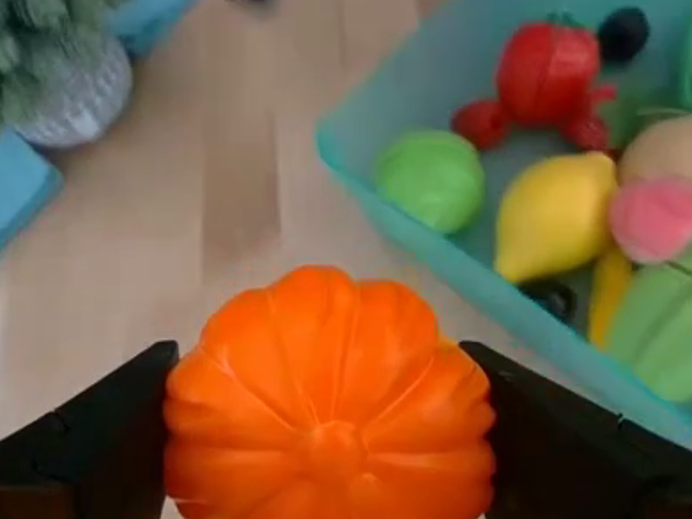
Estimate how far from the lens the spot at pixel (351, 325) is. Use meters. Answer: 0.075 m
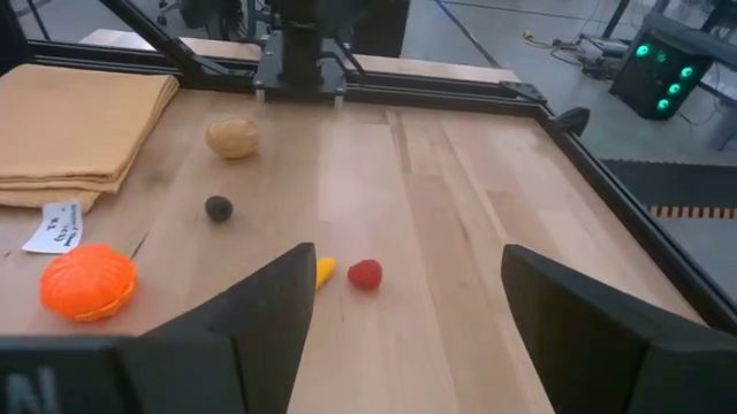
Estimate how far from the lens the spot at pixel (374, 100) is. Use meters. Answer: 0.536 m
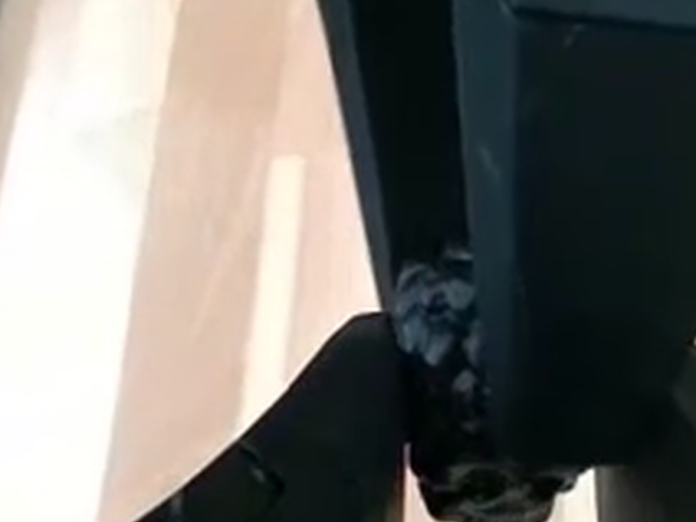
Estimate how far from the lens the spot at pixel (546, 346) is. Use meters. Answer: 0.079 m
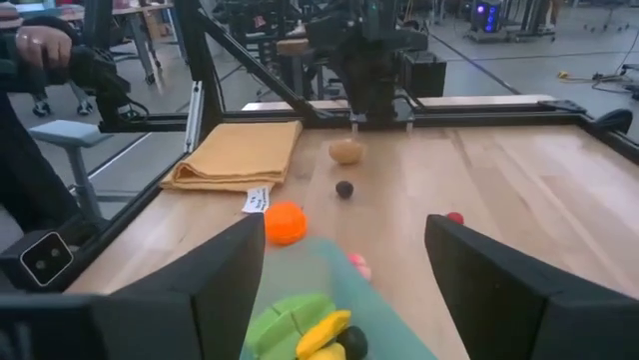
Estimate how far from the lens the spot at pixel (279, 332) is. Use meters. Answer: 0.230 m
